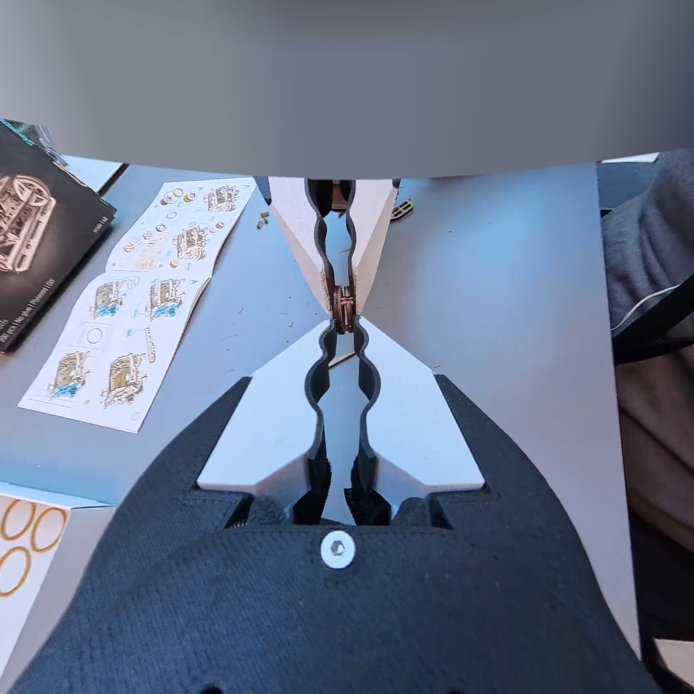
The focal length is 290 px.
<question>What's the depth to the spot at (508, 181)? Round it.</question>
<answer>27 cm</answer>
<question>Is the spot at (453, 342) out past 30 cm from the camera?</question>
<answer>no</answer>
<question>closer one? the spot at (652, 531) / the spot at (589, 653)</question>
<answer>the spot at (589, 653)</answer>
<question>distance camera the spot at (605, 329)
Round it.</question>
<answer>19 cm</answer>
<question>Report the depth value at the spot at (274, 313). Round it.</question>
<answer>26 cm</answer>
<question>Where along the depth axis is the spot at (632, 470), counting from the camera? Round it.</question>
<answer>21 cm</answer>
<question>What's the straight distance from the spot at (274, 313) over to the spot at (453, 342)? Round it.</question>
<answer>15 cm</answer>
